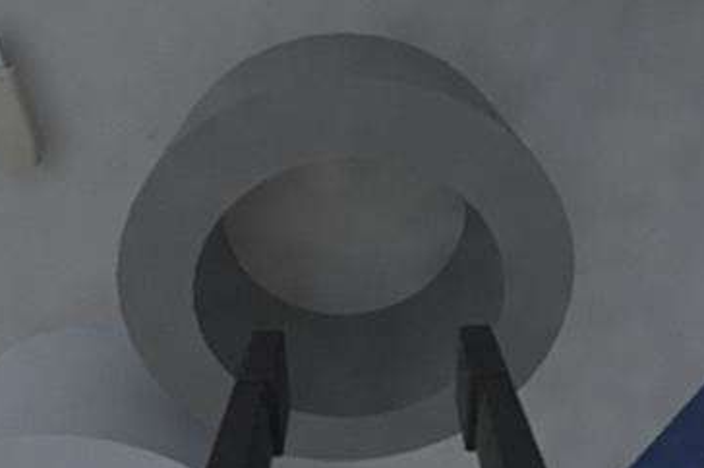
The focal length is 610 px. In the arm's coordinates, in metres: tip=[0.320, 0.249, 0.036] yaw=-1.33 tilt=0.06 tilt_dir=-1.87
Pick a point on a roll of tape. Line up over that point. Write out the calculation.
Roll of tape: pixel (354, 356)
Spot straight below the gripper: (359, 240)
Gap right in the picture: about -0.004 m
Gap up in the picture: about -0.029 m
Picture right, in the arm's axes = (cos(yaw), sin(yaw)) = (cos(-1.33), sin(-1.33)) = (0.238, -0.971)
Picture up, in the arm's axes = (-sin(yaw), cos(yaw)) = (0.971, 0.238)
Move = gap right * picture right + gap up * picture up = -0.004 * (0.238, -0.971) + (-0.029) * (0.971, 0.238) = (-0.029, -0.003) m
Goal = tip + move = (0.320, 0.249) + (-0.029, -0.003) = (0.291, 0.246) m
Length of the move = sqrt((-0.029)^2 + (-0.003)^2) = 0.029 m
Lined up already (within 0.02 m)? 0.029 >= 0.02, so no
